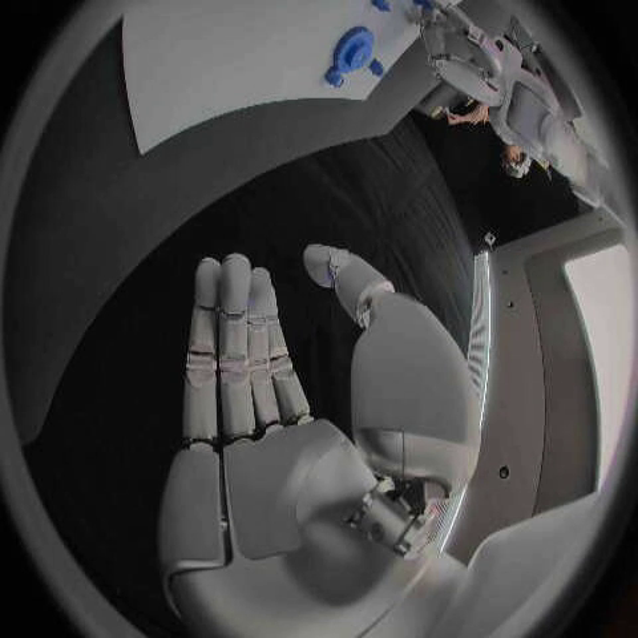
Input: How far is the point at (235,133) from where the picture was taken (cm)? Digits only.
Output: 16.0
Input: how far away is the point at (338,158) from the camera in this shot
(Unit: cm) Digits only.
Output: 84.0
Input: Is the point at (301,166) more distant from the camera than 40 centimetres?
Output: yes
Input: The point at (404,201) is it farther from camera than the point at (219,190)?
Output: yes
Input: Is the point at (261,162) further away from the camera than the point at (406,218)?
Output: no
